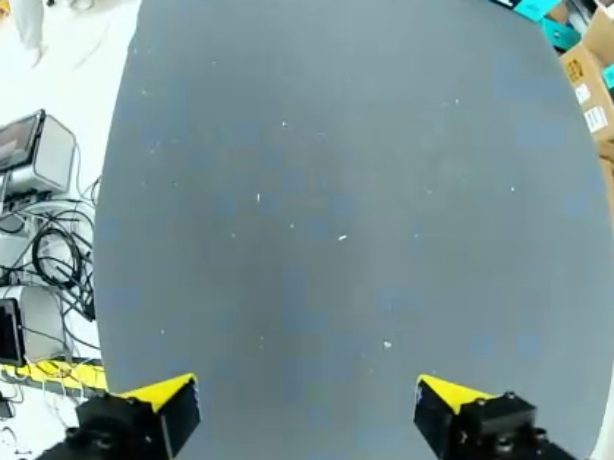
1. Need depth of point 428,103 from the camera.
Seen from the camera, point 428,103 lies at a depth of 28.9 centimetres.
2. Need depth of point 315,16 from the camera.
Seen from the camera, point 315,16 lies at a depth of 29.5 centimetres.
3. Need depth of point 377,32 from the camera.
Seen from the camera, point 377,32 lies at a depth of 30.1 centimetres.
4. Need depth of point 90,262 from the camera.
Seen from the camera, point 90,262 lies at a depth of 79.6 centimetres.
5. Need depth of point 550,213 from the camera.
Seen from the camera, point 550,213 lies at a depth of 29.3 centimetres.
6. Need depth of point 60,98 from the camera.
Seen from the camera, point 60,98 lies at a depth of 92.2 centimetres.
